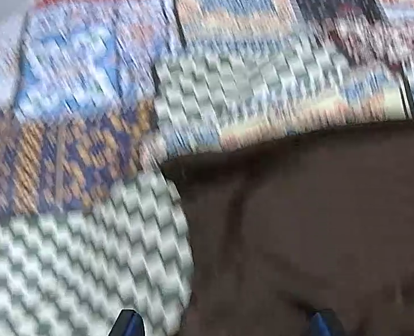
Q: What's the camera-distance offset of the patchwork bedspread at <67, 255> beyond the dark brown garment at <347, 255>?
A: by 0.123 metres
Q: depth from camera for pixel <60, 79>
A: Roughly 0.411 metres from the viewpoint.
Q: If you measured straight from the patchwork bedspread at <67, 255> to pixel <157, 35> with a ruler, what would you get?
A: 0.282 metres or so.
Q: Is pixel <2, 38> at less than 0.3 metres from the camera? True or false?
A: false
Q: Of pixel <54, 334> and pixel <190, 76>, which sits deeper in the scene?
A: Pixel <190, 76> sits farther back.
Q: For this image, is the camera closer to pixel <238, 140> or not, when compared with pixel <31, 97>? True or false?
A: true
